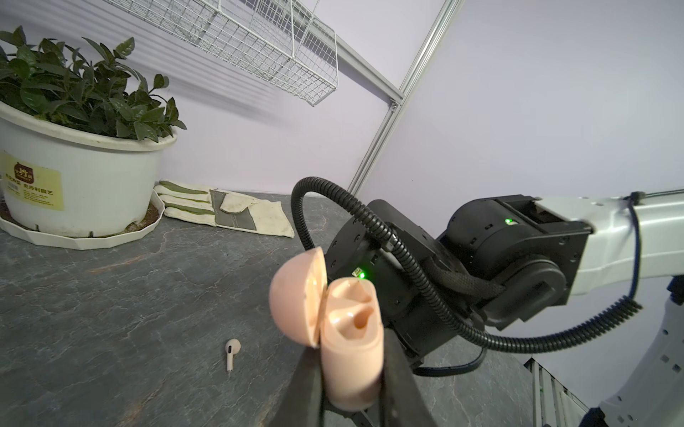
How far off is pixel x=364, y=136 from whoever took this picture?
approx. 86.3 centimetres
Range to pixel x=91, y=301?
approx. 25.8 centimetres
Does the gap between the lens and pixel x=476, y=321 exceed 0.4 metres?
nope
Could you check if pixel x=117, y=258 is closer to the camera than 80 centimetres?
yep
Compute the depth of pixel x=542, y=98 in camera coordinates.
approx. 62.9 centimetres
